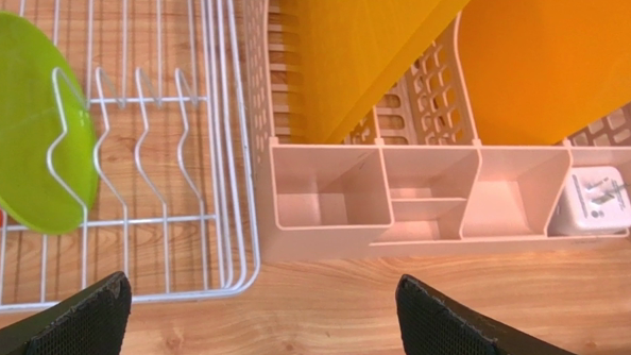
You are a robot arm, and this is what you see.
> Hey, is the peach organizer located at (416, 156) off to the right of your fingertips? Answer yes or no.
Yes.
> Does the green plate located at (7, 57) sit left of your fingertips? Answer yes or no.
Yes.
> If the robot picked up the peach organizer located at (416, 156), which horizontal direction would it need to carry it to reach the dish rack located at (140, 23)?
Left.
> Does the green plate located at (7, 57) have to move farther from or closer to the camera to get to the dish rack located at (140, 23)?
Farther.
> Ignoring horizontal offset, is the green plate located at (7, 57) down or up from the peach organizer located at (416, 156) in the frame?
Up.
